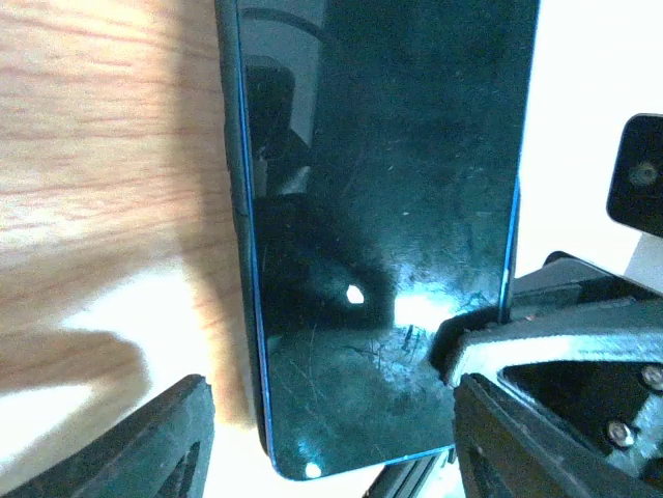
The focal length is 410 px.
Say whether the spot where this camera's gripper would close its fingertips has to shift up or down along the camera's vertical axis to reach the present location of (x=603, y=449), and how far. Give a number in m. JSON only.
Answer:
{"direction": "down", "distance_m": 0.028}

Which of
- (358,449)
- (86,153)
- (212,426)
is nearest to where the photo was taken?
(86,153)

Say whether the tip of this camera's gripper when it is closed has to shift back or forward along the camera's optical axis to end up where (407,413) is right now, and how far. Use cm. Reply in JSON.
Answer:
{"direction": "forward", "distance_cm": 2.7}

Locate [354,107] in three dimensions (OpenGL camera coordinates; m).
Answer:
(0.006, 0.031, -0.087)

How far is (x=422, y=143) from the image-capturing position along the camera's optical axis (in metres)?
0.094

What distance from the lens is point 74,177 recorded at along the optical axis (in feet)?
0.241

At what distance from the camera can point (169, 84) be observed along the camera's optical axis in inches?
3.36

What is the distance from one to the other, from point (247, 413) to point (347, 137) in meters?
0.092

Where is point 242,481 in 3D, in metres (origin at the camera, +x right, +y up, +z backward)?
(-0.029, -0.078, -0.135)

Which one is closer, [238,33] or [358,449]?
[238,33]

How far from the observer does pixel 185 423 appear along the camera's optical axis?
79 mm

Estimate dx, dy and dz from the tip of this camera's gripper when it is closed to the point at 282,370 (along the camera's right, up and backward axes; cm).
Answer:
(-1.3, 0.3, -1.1)

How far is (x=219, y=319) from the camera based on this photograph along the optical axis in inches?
4.38

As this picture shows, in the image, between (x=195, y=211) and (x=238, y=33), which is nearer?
(x=238, y=33)

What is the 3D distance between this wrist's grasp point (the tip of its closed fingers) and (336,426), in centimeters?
2.7

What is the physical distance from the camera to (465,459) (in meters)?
0.086

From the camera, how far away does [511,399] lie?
0.076 m

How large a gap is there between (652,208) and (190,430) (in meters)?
0.165

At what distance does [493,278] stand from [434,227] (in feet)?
0.084

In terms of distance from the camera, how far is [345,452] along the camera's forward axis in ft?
0.396

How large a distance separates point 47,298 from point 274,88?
0.192 feet

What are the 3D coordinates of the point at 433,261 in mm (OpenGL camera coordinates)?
(28, -3, -106)

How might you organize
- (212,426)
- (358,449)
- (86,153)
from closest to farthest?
1. (86,153)
2. (212,426)
3. (358,449)

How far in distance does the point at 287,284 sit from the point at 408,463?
0.876 ft

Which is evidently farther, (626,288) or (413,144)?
(626,288)

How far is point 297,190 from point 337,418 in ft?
0.221

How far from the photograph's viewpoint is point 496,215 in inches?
4.19
